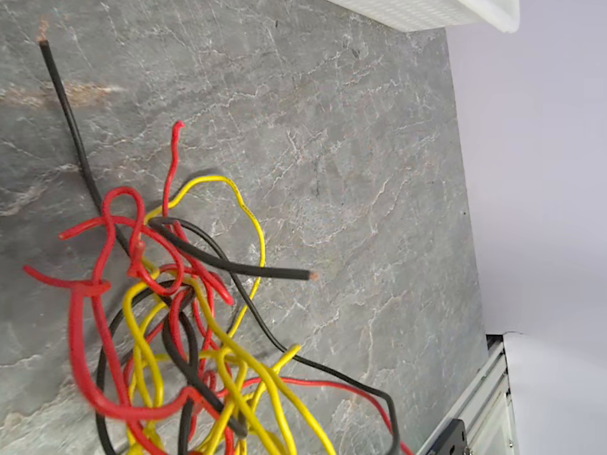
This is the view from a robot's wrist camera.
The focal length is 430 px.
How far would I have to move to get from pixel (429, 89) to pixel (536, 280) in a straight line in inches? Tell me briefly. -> I'd say 11.6 inches.
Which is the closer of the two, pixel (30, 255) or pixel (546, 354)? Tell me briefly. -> Pretty sure it's pixel (30, 255).
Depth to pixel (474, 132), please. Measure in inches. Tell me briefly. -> That's 24.7 inches.
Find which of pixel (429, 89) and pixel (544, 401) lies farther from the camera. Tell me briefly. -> The more distant is pixel (544, 401).
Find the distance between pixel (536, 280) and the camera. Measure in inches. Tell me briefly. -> 24.6 inches.
